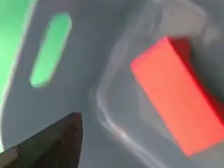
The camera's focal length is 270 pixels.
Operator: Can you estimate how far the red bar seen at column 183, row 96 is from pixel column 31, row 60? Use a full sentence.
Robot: The Euclidean distance from pixel column 31, row 60 to the red bar seen at column 183, row 96 measures 8.3cm.
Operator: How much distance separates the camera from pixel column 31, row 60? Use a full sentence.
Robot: Relative to the camera, pixel column 31, row 60 sits at a depth of 14.6cm.
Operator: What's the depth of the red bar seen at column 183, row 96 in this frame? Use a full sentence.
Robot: Relative to the camera, the red bar seen at column 183, row 96 sits at a depth of 14.2cm.
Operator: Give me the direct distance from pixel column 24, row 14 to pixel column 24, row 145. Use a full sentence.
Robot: The distance of pixel column 24, row 14 from pixel column 24, row 145 is about 20.1cm.
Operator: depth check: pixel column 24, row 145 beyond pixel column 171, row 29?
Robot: no
